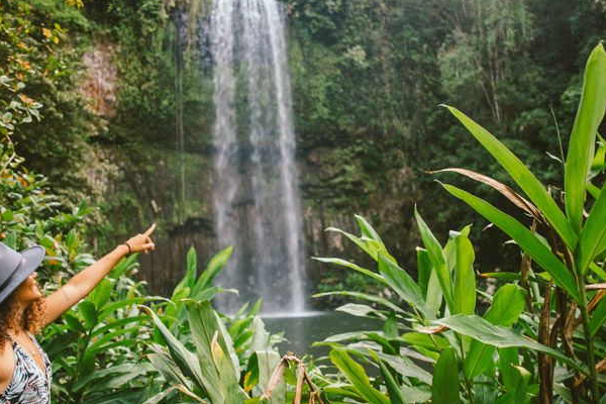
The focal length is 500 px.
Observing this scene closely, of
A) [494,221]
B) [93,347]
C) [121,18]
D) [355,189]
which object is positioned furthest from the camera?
[355,189]

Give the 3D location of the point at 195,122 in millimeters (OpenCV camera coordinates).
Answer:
(-2979, -2165, 13706)

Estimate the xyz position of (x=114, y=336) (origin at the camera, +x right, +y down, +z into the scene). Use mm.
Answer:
(-644, 461, 1637)

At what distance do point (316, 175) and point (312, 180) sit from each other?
0.65ft

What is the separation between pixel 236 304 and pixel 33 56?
8.30 metres

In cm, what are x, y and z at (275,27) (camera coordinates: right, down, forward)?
(-81, -490, 1439)

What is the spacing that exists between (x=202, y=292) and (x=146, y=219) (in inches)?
442

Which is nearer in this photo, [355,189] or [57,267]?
[57,267]

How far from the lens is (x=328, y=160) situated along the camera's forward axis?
14911 millimetres

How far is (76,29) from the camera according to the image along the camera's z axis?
11.4 m

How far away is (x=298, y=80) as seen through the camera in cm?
1460

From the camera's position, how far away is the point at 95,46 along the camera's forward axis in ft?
39.3

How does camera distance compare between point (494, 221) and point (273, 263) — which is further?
point (273, 263)

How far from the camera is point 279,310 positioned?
528 inches

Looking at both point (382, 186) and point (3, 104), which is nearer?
point (3, 104)

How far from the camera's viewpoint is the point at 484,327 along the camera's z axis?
0.69 meters

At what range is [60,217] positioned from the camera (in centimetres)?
249

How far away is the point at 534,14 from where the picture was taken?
14068 mm

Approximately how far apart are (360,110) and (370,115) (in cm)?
34

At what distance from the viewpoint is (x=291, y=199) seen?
14242 mm

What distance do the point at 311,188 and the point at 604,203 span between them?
45.7ft

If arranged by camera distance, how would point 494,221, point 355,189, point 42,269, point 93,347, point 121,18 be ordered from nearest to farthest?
point 494,221 → point 93,347 → point 42,269 → point 121,18 → point 355,189

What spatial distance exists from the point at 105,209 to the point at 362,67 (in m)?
8.64
